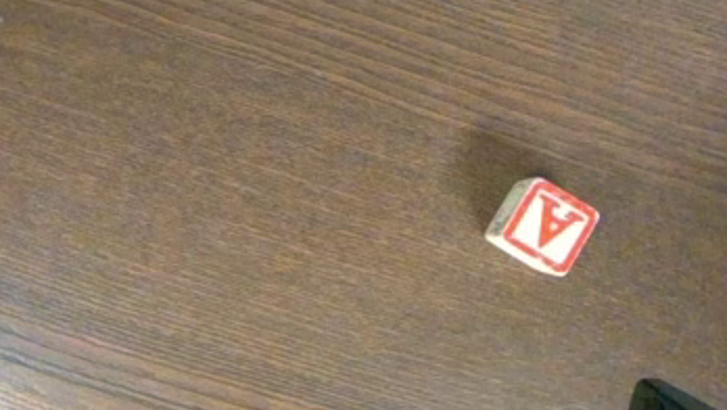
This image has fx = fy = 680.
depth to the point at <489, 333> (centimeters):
30.8
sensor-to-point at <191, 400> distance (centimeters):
30.1
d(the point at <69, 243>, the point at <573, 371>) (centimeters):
23.3
